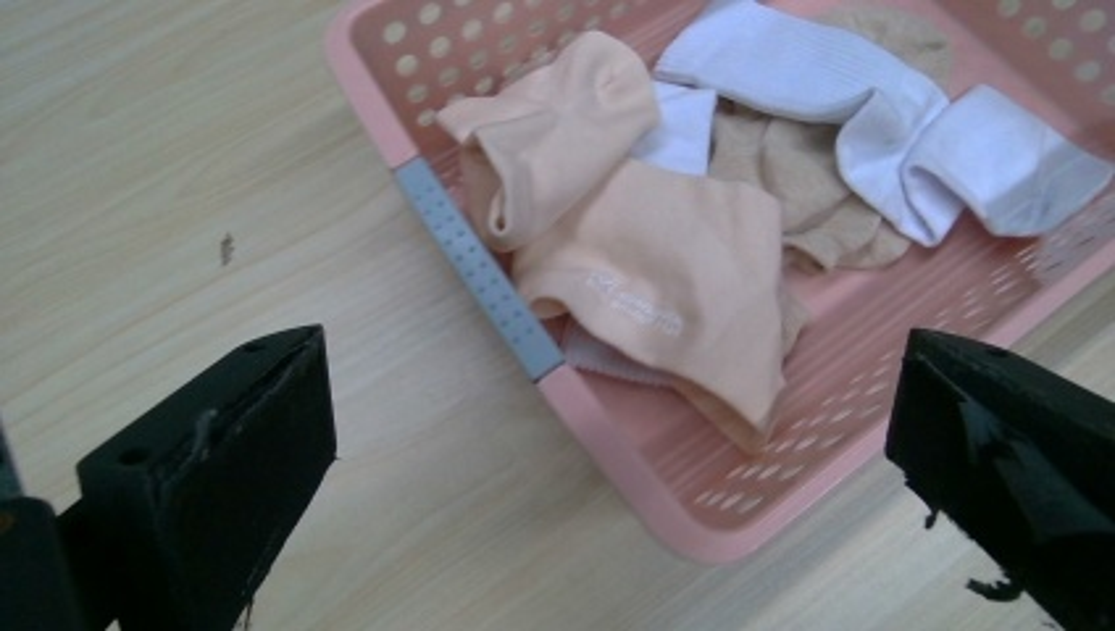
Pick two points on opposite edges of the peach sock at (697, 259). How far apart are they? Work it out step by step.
Physical span ≈ 8.2 cm
Edge pixels: (632, 360), (747, 184)
Apparent span = √((747 − 632)² + (360 − 184)²) = 210 px
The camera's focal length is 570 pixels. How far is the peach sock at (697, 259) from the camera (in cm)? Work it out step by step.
Depth = focal length × physical span ÷ apparent span = 570 × 8.2 ÷ 210 = 22.3 cm
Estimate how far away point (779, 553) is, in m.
0.218
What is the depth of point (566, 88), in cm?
23.2
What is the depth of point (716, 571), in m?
0.216
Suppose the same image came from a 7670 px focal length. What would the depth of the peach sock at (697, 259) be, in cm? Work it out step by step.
Depth = focal length × physical span ÷ apparent span = 7670 × 8.2 ÷ 210 = 299.5 cm
